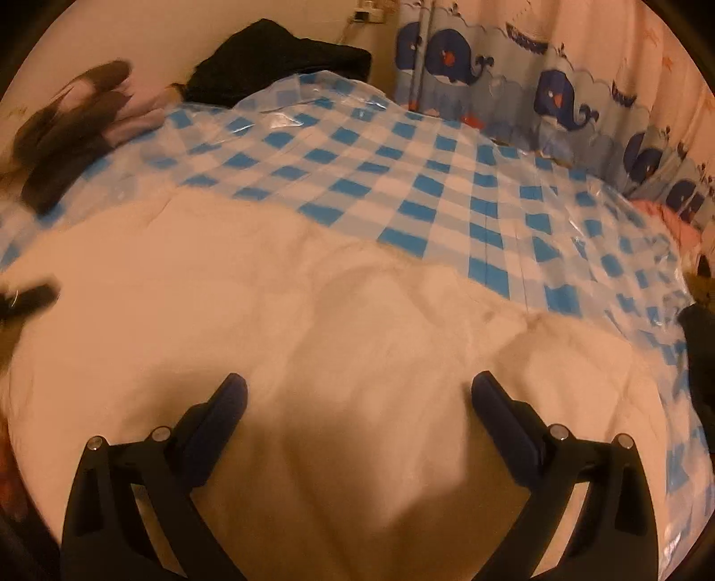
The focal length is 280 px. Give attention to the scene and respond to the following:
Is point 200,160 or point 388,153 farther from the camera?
point 388,153

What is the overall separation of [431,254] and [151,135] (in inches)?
21.02

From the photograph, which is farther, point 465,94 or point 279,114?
point 465,94

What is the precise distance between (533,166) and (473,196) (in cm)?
29.1

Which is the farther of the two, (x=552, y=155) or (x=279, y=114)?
(x=552, y=155)

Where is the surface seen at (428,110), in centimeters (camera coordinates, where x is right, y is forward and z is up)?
(24.9, 80.4, 68.5)

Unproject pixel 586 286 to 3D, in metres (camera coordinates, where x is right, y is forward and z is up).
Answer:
(0.331, 0.300, 0.018)

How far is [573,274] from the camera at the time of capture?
0.316 m

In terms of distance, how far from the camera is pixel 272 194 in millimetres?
366

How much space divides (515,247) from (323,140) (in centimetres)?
45.3

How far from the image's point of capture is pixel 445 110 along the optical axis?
0.805 metres

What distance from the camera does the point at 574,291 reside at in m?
0.289

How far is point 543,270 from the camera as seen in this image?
0.324m

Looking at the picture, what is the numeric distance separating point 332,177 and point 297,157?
114mm

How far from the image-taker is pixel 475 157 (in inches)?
22.28

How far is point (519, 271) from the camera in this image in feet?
1.046

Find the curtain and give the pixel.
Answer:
[558, 90]

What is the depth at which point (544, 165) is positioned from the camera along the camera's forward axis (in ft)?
1.838
